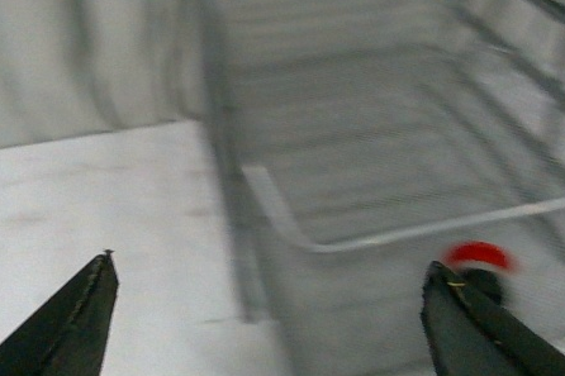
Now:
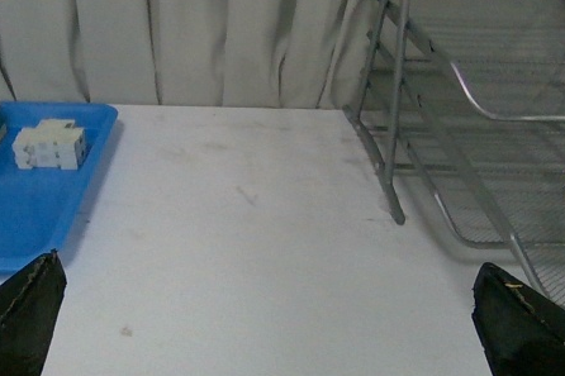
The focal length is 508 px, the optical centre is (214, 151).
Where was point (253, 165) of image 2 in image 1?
[70, 245]
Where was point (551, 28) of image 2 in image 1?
out of view
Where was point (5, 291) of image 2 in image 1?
on the gripper
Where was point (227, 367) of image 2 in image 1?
out of view
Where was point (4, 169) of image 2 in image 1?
out of view
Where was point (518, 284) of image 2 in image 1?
on the gripper
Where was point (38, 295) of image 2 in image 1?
on the gripper
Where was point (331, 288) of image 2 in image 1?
out of view
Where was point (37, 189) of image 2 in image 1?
out of view
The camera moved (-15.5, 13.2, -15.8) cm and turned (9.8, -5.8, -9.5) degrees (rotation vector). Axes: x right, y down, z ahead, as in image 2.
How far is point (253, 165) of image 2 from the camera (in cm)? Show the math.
Match in image 1: (70, 245)
Lens distortion: small
Corrected for the turn = (70, 245) rotated by (-9.8, 5.8, 9.5) degrees = (98, 313)
Parallax in x = 98 - 253 = -155 px
Pixels from centre = 98 - 214 = -116 px
Depth = (focal length × move right - pixels from centre × move ahead) / parallax = (508 × (-15.5) - (-116) × (-15.8)) / (-155) = (-7874 - 1832.8) / (-155) = -9706.8 / (-155) = 62.6 cm
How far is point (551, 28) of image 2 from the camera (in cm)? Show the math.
Match in image 1: out of view, so can't triangulate
Depth ≈ 65.9 cm
